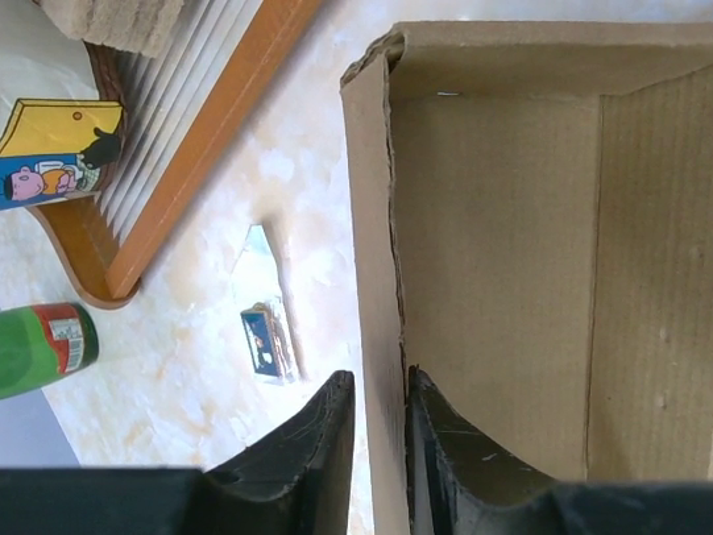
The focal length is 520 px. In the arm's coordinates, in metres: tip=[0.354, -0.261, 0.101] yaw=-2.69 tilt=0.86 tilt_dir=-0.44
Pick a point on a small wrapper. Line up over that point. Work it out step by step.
Small wrapper: pixel (268, 336)
Going straight down, the gripper lands at: (449, 349)
Offset right in the image ≈ -0.137 m
Offset up in the image ≈ -0.027 m, after correcting for the viewing angle (in raw pixels, the point is above the landing spot)
Image right, in the arm's axes = (cos(yaw), sin(yaw)) = (cos(-2.69), sin(-2.69)) = (-0.900, -0.436)
Image up, in the arm's axes = (-sin(yaw), cos(yaw)) = (0.436, -0.900)
Move = offset right × image right + offset up × image up = -0.137 × (-0.900, -0.436) + (-0.027) × (0.436, -0.900) = (0.112, 0.084) m
New position = tip + move = (0.354, -0.261) + (0.112, 0.084) = (0.466, -0.177) m
Length of the move = √(0.112² + 0.084²) = 0.140 m
Lined up already (within 0.02 m)? 0.140 ≥ 0.02, so no
